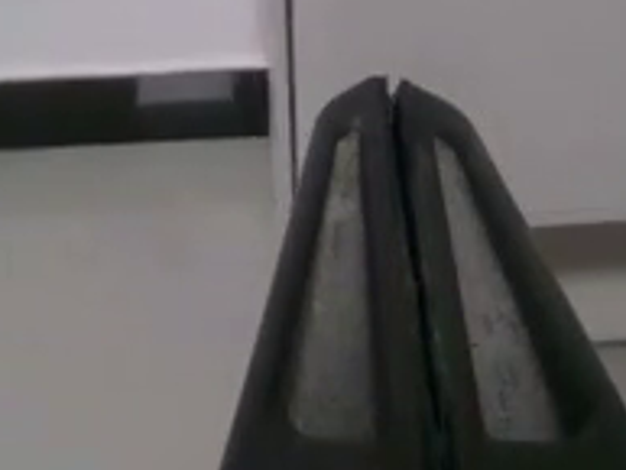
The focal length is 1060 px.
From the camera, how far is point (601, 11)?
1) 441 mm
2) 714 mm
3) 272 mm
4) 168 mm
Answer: 1
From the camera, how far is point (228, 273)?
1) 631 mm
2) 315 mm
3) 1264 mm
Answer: 1
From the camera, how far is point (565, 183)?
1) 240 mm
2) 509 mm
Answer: 2
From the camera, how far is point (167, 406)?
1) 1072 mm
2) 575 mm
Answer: 2
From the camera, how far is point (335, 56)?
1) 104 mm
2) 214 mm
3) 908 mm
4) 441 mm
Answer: 4
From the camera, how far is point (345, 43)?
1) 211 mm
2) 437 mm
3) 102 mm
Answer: 2
